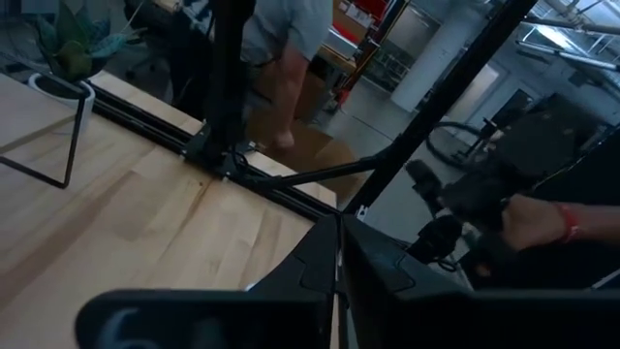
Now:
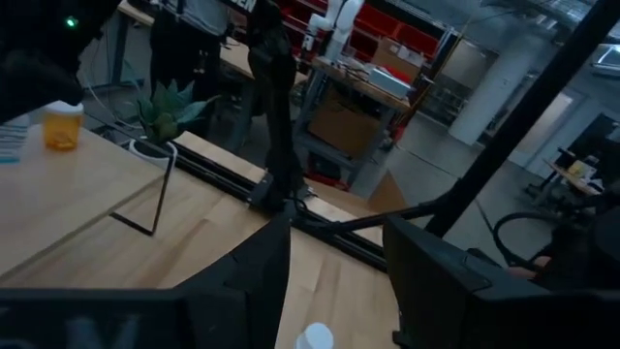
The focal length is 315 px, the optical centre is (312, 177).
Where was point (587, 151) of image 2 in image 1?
[506, 122]
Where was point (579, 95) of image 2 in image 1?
[504, 71]
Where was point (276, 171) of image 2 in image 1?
[212, 119]
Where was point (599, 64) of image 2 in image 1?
[523, 42]
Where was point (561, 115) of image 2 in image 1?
[488, 89]
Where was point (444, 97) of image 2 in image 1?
[388, 63]
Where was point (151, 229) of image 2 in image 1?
[63, 180]
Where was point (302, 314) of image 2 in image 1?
[240, 270]
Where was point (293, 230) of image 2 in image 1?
[231, 184]
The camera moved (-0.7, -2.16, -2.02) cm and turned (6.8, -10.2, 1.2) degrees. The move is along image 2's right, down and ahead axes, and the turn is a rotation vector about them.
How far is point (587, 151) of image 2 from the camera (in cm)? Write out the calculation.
In image 1: (506, 122)
Lens distortion: small
Without the rotation = (506, 122) rotated by (-6.8, 10.2, -1.2) degrees = (589, 150)
Disparity in x = 589 - 587 = 2 px, too small to triangulate
Depth by eye ≈ 508.1 cm
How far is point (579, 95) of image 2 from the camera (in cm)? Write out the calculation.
In image 1: (504, 71)
Lens distortion: small
Without the rotation = (504, 71) rotated by (-6.8, 10.2, -1.2) degrees = (580, 95)
Disparity in x = 580 - 579 = 1 px, too small to triangulate
Depth by eye ≈ 510.1 cm
